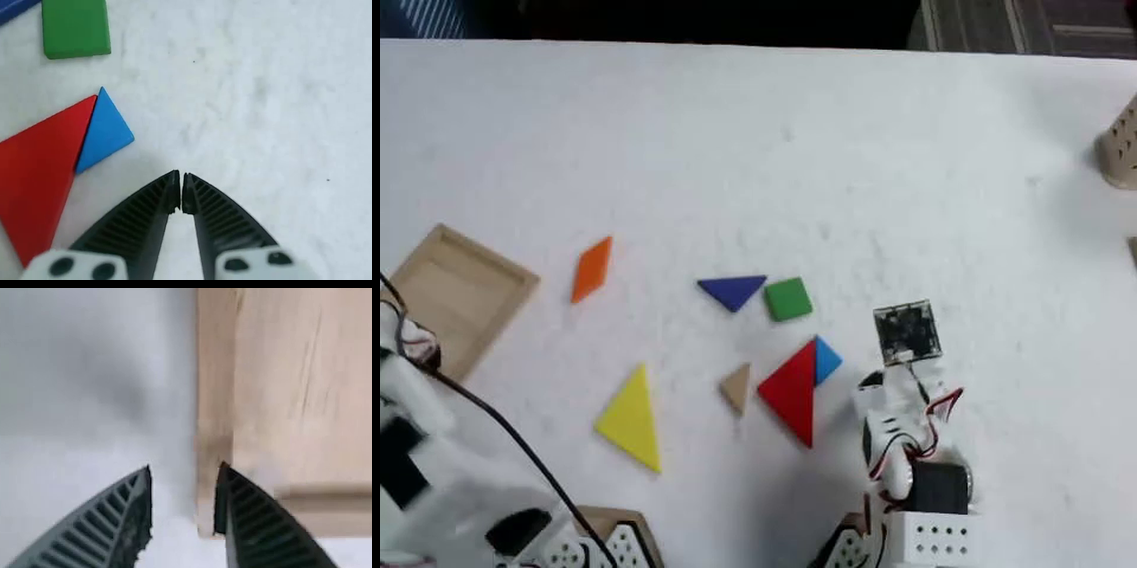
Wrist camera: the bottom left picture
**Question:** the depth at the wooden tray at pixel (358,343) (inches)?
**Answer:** 4.8 in

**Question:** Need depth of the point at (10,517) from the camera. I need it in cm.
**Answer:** 14.4 cm

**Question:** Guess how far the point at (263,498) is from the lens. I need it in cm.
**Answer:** 11.1 cm

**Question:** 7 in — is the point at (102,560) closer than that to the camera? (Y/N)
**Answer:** Y

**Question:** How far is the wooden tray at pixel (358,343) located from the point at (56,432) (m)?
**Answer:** 0.088 m

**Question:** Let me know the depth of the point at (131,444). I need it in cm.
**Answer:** 13.6 cm

